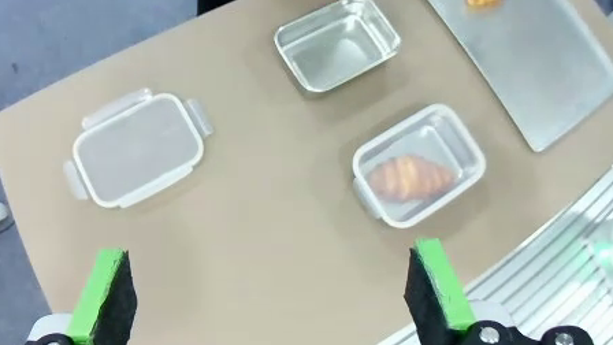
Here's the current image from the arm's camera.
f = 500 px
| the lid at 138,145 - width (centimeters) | 21.5 |
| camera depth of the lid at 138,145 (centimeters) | 74.2 |
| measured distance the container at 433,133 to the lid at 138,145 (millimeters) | 465 |
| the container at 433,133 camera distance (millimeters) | 773 |
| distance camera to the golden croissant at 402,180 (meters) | 0.720 |
